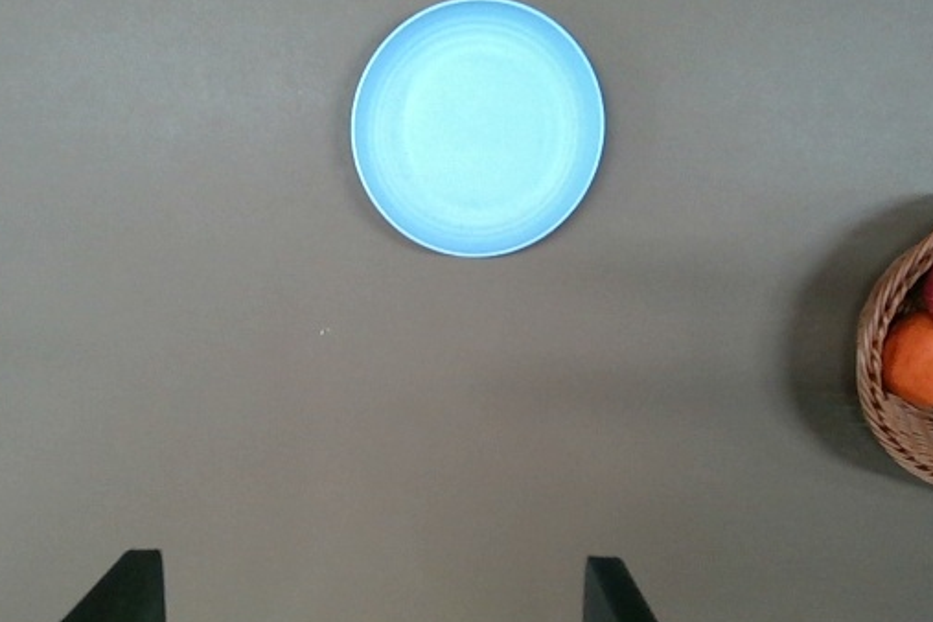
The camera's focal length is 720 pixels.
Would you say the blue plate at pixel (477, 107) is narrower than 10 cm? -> No
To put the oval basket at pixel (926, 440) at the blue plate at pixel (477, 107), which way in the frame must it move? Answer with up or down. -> Up
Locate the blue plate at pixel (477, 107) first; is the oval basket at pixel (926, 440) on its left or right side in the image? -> Right
